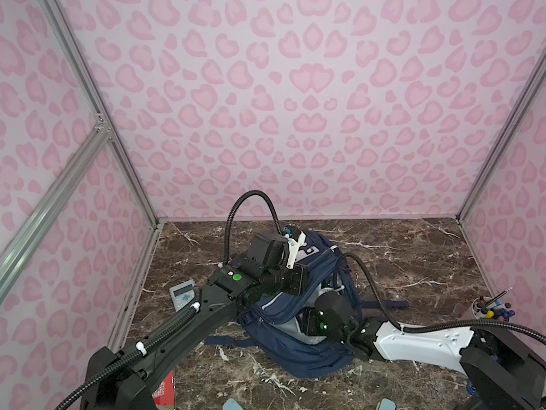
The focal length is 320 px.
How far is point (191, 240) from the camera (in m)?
1.172
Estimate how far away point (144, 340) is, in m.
0.458
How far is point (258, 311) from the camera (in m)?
0.802
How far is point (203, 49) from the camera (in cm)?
83.4
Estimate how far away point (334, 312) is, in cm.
66.7
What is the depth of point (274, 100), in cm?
94.0
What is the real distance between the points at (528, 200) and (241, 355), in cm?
93.9
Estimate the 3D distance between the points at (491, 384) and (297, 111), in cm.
81.8
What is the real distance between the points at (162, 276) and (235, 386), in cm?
44.9
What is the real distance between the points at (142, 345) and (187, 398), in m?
0.475
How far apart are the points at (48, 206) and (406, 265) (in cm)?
100.8
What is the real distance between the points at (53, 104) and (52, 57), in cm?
10.9
